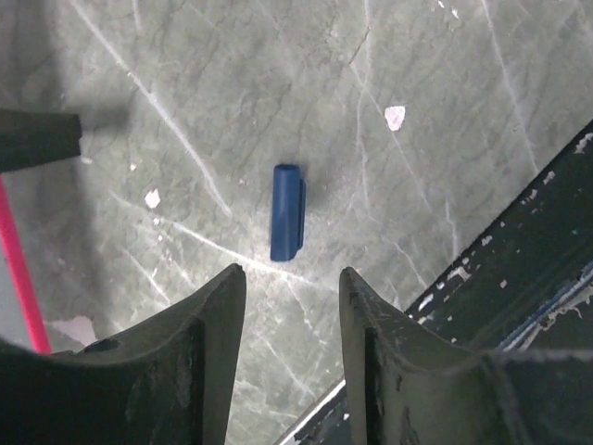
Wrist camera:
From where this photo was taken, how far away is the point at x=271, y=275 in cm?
Roughly 19.1cm.

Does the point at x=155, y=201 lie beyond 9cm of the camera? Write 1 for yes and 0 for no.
1

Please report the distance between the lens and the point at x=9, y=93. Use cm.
14.9cm from the camera.

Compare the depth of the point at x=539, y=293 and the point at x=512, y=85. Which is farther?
The point at x=539, y=293 is deeper.

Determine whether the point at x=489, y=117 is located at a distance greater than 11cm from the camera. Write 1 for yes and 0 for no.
1

